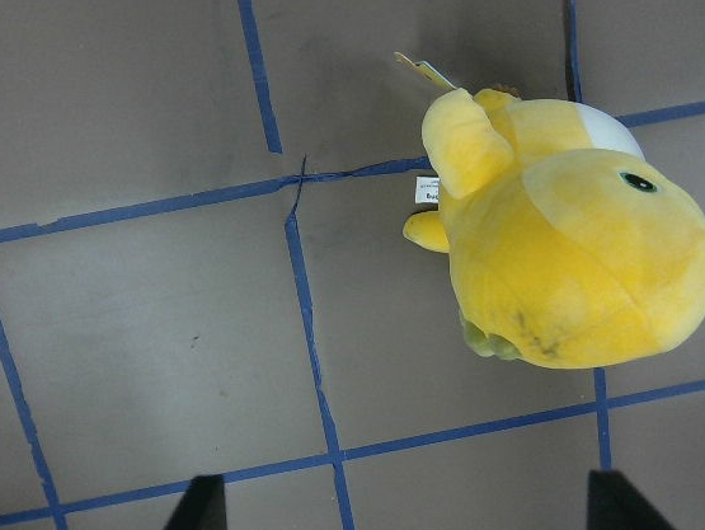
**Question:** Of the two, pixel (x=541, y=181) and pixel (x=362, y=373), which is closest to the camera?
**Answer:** pixel (x=541, y=181)

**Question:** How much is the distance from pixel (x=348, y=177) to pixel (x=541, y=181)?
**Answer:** about 8.0 inches

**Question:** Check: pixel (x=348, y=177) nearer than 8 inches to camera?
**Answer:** nope

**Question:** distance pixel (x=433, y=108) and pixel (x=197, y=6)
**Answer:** about 7.9 inches

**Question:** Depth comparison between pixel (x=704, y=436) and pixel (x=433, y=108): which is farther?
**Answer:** pixel (x=704, y=436)

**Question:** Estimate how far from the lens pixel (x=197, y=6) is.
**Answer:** about 16.8 inches

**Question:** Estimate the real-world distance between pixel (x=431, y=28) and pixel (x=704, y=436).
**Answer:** about 16.7 inches

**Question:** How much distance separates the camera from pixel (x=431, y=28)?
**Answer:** about 17.3 inches

